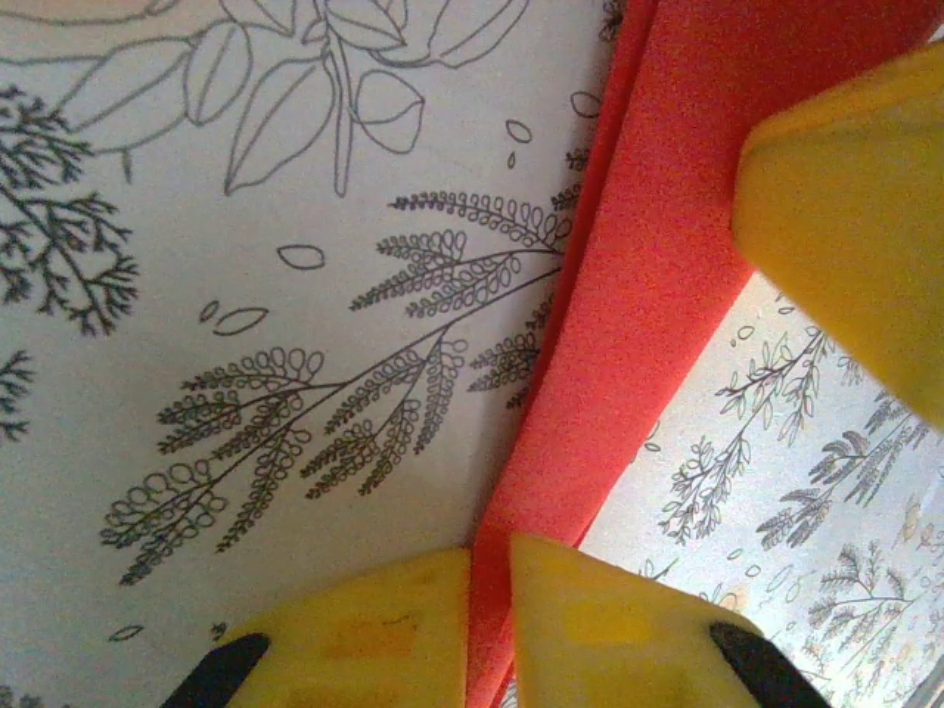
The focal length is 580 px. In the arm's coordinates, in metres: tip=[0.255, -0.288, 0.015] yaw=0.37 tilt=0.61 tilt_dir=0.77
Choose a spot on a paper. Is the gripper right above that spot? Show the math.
Paper: pixel (286, 214)
Spot straight below the gripper: (488, 565)
Error right in the picture ~ -0.026 m
Error up in the picture ~ 0.056 m
Picture right, in the arm's axes = (cos(yaw), sin(yaw)) = (cos(0.37), sin(0.37)) = (0.932, 0.362)
Picture up, in the arm's axes = (-sin(yaw), cos(yaw)) = (-0.362, 0.932)
Move = error right * picture right + error up * picture up = -0.026 * (0.932, 0.362) + 0.056 * (-0.362, 0.932) = (-0.045, 0.043) m
Target = tip + move = (0.255, -0.288) + (-0.045, 0.043) = (0.210, -0.245) m
Distance to move = sqrt((-0.045)**2 + 0.043**2) = 0.062 m
Lined up (within 0.02 m)? 0.062 >= 0.02, so no
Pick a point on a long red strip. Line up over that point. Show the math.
Long red strip: pixel (660, 276)
Spot straight below the gripper: (488, 565)
Error right in the picture ~ 0.029 m
Error up in the picture ~ 0.045 m
Picture right, in the arm's axes = (cos(yaw), sin(yaw)) = (cos(0.37), sin(0.37)) = (0.932, 0.362)
Picture up, in the arm's axes = (-sin(yaw), cos(yaw)) = (-0.362, 0.932)
Move = error right * picture right + error up * picture up = 0.029 * (0.932, 0.362) + 0.045 * (-0.362, 0.932) = (0.011, 0.052) m
Target = tip + move = (0.255, -0.288) + (0.011, 0.052) = (0.266, -0.236) m
Distance to move = sqrt(0.011**2 + 0.052**2) = 0.053 m
Lined up before the move (within 0.02 m)? 0.053 >= 0.02, so no
